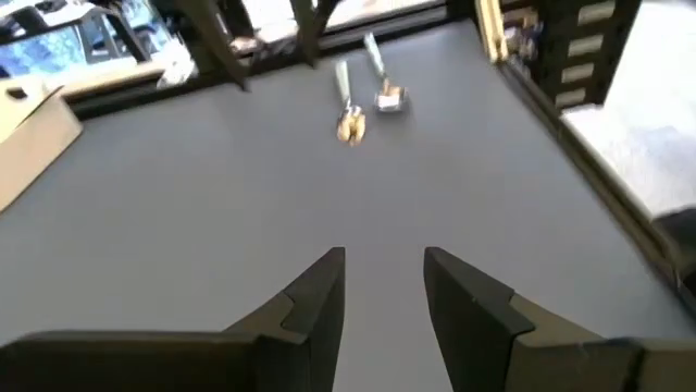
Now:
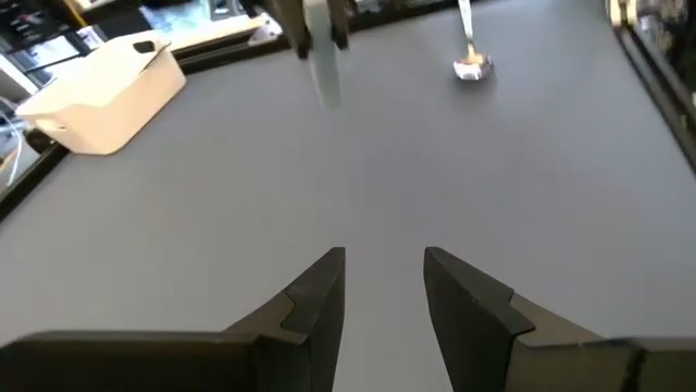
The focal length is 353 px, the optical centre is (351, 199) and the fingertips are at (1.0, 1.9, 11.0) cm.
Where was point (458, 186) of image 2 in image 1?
[400, 202]
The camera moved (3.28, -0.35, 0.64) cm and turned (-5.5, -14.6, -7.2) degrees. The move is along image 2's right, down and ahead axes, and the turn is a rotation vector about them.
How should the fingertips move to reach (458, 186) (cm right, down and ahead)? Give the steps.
Same point in image 1: (400, 202)
Lens distortion: small
Corrected for the turn = (400, 202) rotated by (5.5, 14.6, 7.2) degrees = (499, 179)
Shift in x = 499 - 458 = 41 px
Pixels from centre = 499 - 351 = 148 px
Depth = (focal length * move right - pixels from centre * move ahead) / shift = (353 * 3.28 - 148 * 0.64) / 41 = (1157.84 - 94.72) / 41 = 1063.12 / 41 = 25.9 cm
Right of the camera = (x - centre x) * depth / focal length = (458 - 351) * 25.9 / 353 = 7.9 cm
Down from the camera = (y - centre y) * depth / focal length = (186 - 199) * 25.9 / 353 = -1.0 cm
Offset = (right, down, depth) - fingertips = (7.9, -1.0, 25.9) - (1.0, 1.9, 11.0) = (6.9, -2.9, 14.9) cm
Between the fingers? no
